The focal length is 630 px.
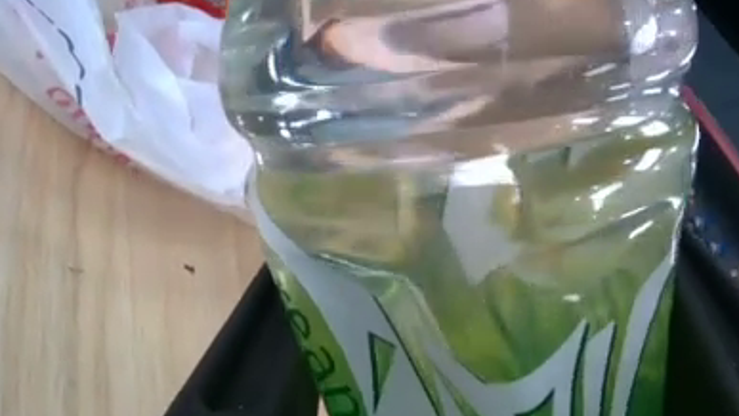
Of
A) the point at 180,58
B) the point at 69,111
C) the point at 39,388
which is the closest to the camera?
the point at 39,388

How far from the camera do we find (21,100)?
0.249 meters

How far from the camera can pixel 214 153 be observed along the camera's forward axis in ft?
0.850

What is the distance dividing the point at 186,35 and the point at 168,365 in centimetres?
17.2

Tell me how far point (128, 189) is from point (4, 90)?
0.057 meters

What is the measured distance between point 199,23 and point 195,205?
9.8 centimetres

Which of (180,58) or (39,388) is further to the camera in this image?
(180,58)

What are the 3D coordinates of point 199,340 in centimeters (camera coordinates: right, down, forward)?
(-7.0, 5.5, 26.2)

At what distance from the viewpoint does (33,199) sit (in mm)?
230

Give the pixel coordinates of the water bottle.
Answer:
(468, 187)

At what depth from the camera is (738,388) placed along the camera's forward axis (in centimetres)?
7.4

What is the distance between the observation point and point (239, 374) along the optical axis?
0.088m

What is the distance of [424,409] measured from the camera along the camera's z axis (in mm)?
85

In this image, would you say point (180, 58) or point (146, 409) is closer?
point (146, 409)

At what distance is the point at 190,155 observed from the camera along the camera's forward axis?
244mm

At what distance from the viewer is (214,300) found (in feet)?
0.939

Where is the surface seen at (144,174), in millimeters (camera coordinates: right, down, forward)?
(-100, -15, 290)
